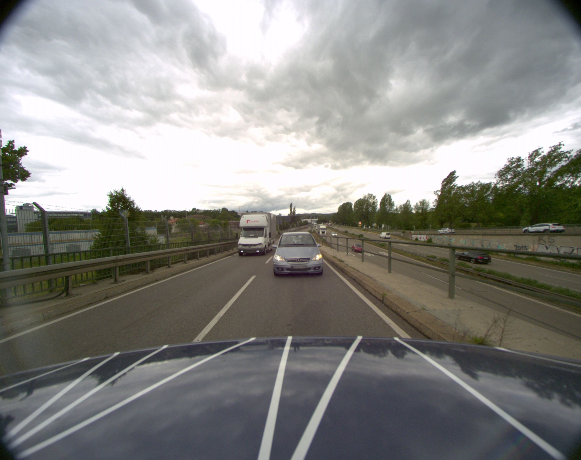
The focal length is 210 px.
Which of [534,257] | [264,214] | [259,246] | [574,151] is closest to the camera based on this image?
[259,246]

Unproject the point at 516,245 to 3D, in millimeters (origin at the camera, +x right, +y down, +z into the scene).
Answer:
(34841, 2398, 32048)

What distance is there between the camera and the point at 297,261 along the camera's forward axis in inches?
271

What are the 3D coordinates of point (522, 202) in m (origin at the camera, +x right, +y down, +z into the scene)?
(45.08, -5.29, 40.47)

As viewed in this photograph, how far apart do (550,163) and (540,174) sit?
2.50 m

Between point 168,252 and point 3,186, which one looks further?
point 168,252

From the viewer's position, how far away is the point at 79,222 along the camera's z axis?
600cm

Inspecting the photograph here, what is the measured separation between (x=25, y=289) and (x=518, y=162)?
226 ft

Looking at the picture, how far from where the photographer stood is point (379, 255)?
3695cm

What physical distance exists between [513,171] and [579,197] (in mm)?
13723

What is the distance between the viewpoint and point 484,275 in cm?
2120

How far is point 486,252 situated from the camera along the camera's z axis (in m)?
36.8

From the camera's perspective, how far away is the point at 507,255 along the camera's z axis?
33.1m

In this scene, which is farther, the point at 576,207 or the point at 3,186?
the point at 576,207

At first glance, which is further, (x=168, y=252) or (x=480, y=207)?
(x=480, y=207)

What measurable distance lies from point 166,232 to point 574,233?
43674mm

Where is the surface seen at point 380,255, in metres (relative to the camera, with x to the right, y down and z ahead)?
(16.04, 4.49, 36.96)

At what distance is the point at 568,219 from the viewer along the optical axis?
3424 centimetres

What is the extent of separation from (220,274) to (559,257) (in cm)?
4181

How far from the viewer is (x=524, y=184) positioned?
40.9m

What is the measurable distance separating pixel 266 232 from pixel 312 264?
30.2ft

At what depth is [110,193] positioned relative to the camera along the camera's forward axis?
33.6 ft

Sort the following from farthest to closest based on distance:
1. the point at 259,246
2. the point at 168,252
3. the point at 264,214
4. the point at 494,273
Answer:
the point at 494,273, the point at 264,214, the point at 259,246, the point at 168,252
